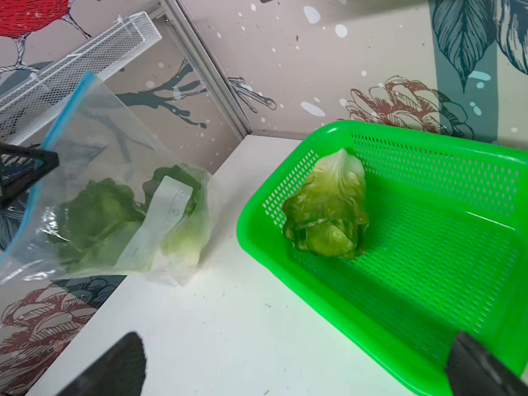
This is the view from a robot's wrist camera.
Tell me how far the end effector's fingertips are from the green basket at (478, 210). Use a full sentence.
Measured from the fingertips, the green basket at (478, 210) is 40.3 centimetres away.
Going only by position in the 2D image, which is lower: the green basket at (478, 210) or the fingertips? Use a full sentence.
The fingertips are lower in the 2D image.
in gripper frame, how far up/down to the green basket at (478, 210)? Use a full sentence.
For the arm to point straight at the green basket at (478, 210), its up/down shift in the tool frame is 13.9 centimetres down.
